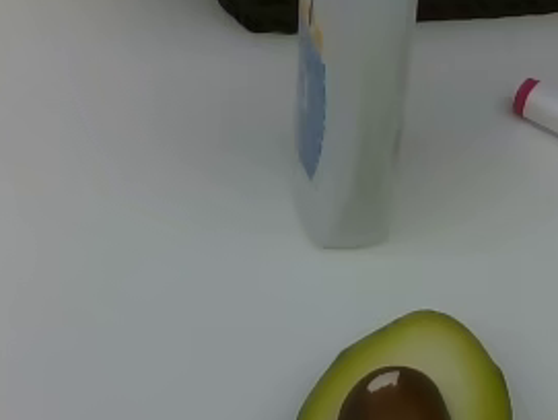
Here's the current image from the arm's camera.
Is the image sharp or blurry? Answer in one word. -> Blurry
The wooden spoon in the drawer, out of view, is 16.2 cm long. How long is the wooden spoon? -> 16.2 cm
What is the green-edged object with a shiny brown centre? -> Half an avocado
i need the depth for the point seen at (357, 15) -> approximately 0.378 m
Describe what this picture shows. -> A pale bottle with a blue label stands on a white surface, with a halved avocado in front of it, part of a white object with a red end at the right, and something dark at the top edge.
